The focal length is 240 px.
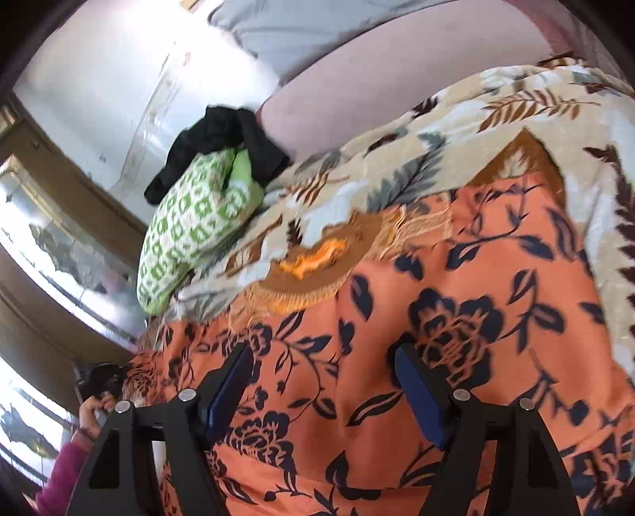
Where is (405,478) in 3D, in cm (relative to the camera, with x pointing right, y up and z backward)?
(4.1, -9.8, -8.5)

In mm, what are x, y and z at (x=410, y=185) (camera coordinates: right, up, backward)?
(95, 101, -236)

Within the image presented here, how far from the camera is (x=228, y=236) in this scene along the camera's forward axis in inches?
18.68

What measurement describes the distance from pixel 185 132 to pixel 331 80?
1.360 feet

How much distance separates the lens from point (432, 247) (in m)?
0.17

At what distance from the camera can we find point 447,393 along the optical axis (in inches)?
2.83

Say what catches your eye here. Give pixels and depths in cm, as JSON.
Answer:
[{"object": "orange floral garment", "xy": [456, 318], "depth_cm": 12.9}, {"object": "leaf-patterned blanket", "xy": [397, 159], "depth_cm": 28.4}]

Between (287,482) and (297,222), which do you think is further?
(297,222)

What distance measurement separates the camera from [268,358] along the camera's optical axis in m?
0.20

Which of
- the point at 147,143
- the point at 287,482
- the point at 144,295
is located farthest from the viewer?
the point at 147,143

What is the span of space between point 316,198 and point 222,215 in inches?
7.33

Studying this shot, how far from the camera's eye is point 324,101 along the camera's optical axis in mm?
359

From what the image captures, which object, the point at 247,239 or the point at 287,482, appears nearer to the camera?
the point at 287,482

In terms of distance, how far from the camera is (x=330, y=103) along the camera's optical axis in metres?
0.36

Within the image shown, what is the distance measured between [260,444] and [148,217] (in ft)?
4.26

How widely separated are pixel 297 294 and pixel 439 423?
0.20 m

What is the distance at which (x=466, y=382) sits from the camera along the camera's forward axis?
10.3 cm

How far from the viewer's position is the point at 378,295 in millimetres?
155
